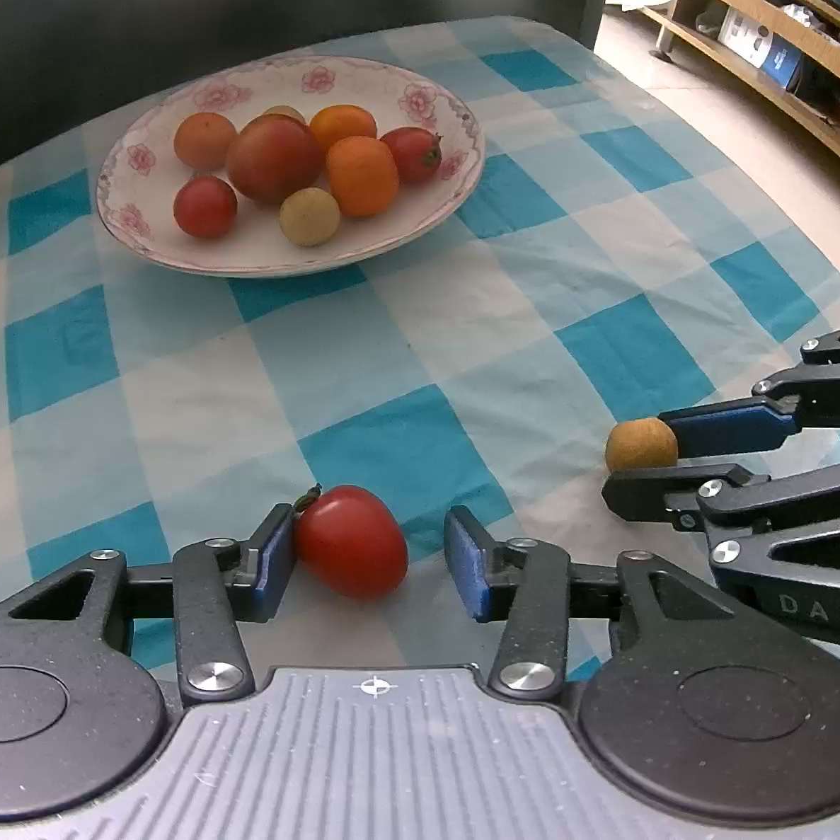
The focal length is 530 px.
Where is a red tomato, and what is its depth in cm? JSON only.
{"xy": [352, 543], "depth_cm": 13.8}
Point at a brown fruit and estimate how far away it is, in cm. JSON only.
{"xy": [642, 444], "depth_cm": 16.1}
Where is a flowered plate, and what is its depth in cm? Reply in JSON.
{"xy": [136, 154], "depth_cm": 23.3}
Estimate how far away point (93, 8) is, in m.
0.222
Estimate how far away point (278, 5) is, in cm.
28.3
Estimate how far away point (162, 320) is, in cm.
21.2
